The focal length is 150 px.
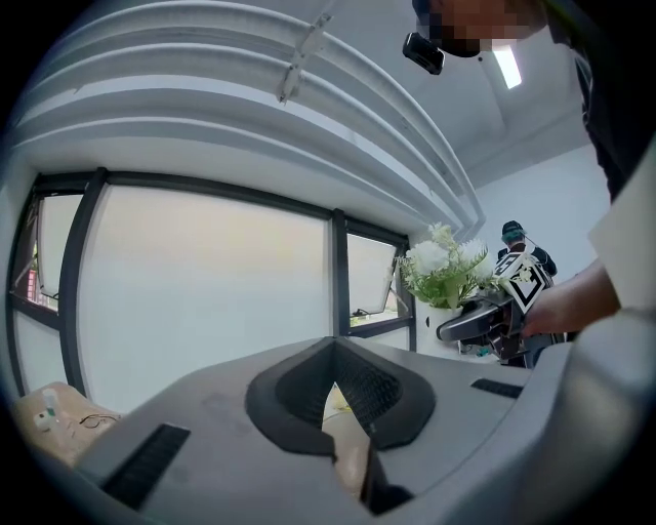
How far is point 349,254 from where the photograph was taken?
130.0 cm

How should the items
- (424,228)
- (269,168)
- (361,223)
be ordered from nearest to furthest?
1. (269,168)
2. (361,223)
3. (424,228)

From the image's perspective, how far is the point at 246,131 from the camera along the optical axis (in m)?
0.577

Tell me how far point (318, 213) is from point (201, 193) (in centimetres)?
74.4

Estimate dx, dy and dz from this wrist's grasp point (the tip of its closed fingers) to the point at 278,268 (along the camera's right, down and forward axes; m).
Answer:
(-0.314, -0.019, 0.770)

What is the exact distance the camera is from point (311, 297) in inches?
37.49

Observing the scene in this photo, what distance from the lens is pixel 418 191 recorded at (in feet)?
3.827

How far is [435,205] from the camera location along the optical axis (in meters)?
1.344

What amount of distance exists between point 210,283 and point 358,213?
107.0 centimetres

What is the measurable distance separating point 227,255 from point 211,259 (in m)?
0.083

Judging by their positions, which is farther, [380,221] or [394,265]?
[394,265]

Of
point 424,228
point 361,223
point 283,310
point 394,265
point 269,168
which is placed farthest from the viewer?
point 394,265

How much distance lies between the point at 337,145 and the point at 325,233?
586 millimetres

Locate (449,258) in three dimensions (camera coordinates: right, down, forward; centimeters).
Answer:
(16.7, -0.5, 18.7)

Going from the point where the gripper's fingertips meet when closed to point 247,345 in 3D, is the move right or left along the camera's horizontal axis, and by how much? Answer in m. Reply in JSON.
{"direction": "left", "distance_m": 0.443}

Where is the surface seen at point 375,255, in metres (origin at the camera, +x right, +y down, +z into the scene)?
(0.446, -0.064, 1.496)

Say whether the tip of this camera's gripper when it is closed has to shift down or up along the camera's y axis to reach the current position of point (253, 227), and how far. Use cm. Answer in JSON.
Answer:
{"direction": "up", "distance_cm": 26.0}

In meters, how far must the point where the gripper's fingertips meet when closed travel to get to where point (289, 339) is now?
0.850

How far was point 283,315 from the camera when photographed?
0.839 m

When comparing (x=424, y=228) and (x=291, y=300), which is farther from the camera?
(x=424, y=228)

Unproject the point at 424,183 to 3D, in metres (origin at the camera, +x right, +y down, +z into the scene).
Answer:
(0.747, -0.629, 1.042)

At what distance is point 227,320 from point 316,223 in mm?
826

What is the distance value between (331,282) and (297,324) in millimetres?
346

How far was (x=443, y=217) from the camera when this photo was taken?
1.561 metres

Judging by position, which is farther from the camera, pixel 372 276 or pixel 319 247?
pixel 372 276

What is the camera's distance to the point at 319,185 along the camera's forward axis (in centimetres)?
83.2

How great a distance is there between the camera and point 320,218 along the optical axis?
1103 millimetres
